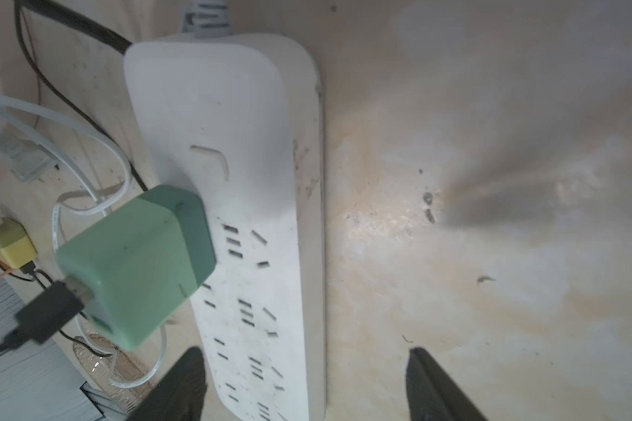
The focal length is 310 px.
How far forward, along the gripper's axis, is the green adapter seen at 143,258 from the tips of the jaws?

1.9 centimetres.

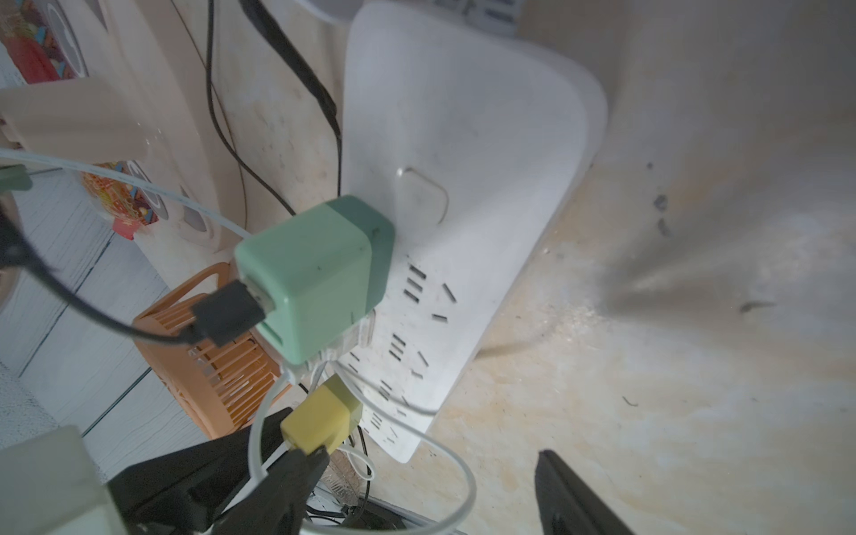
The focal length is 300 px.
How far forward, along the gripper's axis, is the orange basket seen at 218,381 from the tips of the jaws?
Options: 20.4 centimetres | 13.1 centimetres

13.1 centimetres

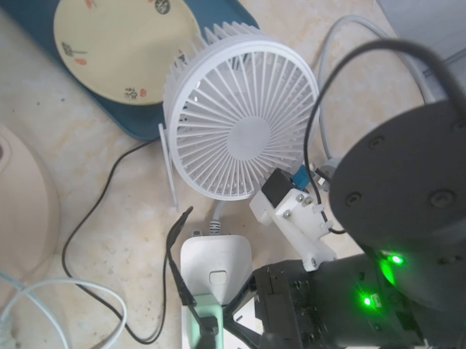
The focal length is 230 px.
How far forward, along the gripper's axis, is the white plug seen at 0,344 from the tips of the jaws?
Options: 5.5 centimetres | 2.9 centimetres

5.5 centimetres

